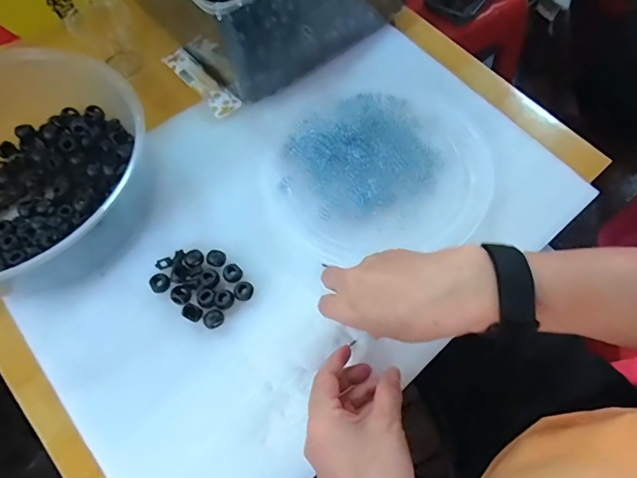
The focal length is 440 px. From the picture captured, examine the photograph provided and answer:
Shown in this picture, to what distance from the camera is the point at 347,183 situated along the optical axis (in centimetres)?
47.3

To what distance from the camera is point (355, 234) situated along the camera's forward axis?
1.481 feet

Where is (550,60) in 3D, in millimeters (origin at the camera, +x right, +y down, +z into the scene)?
(506, -390, 927)

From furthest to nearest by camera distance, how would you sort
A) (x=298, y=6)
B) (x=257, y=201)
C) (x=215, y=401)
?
(x=298, y=6) → (x=257, y=201) → (x=215, y=401)

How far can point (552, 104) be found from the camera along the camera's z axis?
99.5 cm

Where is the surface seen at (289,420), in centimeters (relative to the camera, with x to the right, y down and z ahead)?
(-2.4, 15.7, 38.7)

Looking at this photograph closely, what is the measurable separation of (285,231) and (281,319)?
3.50 inches

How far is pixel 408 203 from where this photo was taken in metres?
0.462

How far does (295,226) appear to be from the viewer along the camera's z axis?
45.4 centimetres

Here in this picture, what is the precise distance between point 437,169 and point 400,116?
0.081 meters

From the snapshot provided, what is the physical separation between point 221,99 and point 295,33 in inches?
4.52

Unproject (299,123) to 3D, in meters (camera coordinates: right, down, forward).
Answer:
(-0.020, -0.132, 0.510)

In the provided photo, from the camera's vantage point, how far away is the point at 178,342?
1.343ft

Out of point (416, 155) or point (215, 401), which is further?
point (416, 155)

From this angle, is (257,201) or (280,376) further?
(257,201)

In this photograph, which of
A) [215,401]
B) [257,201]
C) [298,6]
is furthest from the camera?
[298,6]

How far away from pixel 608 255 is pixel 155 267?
38.8 cm

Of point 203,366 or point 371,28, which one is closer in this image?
point 203,366

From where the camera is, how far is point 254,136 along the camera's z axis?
50.1 centimetres

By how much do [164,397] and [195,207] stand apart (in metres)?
0.182

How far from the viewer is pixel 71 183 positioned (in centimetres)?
47.4

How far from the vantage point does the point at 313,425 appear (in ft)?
1.049

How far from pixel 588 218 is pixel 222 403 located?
0.969m
